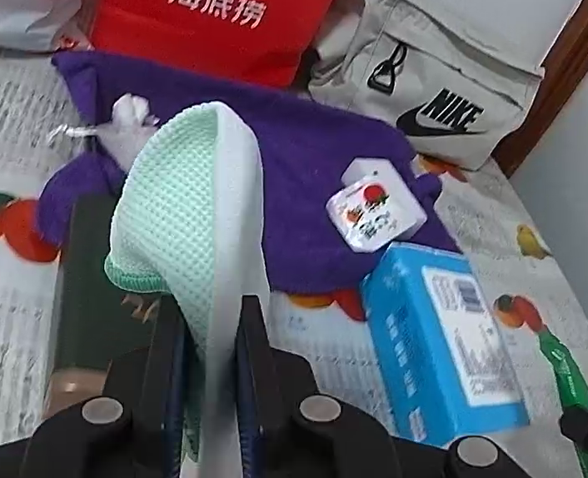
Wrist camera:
Operator: Estimate the distance between the camera and the surface at (145, 264).
Robot: approx. 4.6 inches
Operator: is the surface at (453, 412) behind the surface at (446, 282) depth-wise
Robot: nope
Operator: What depth does the camera see the surface at (123, 88) at?
Robot: approx. 16.4 inches
Operator: checking depth order, the surface at (363, 435) or the surface at (32, 286) nearer the camera?
Robot: the surface at (363, 435)
Operator: how far away is the surface at (145, 264) from the surface at (438, 365)
Robot: approx. 10.1 inches
Operator: Camera distance of the surface at (438, 365)?
Robot: approx. 12.7 inches
Operator: Could you work out the distance between the surface at (363, 435) and the surface at (32, 286)?
Robot: approx. 10.4 inches
